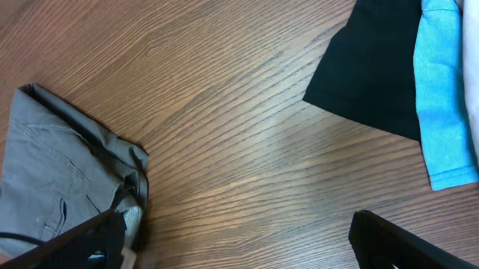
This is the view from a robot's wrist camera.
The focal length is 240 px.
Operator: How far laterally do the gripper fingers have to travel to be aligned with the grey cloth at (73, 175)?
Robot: Left by 0.254 meters.
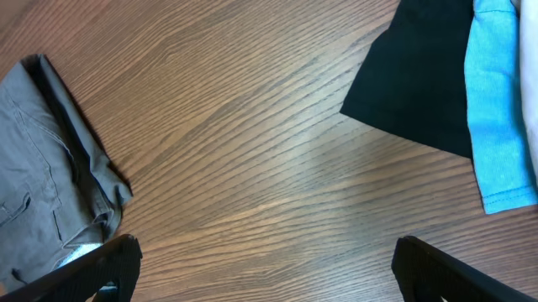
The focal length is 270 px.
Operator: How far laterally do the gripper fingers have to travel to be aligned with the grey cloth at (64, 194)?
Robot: Left by 0.283 meters.
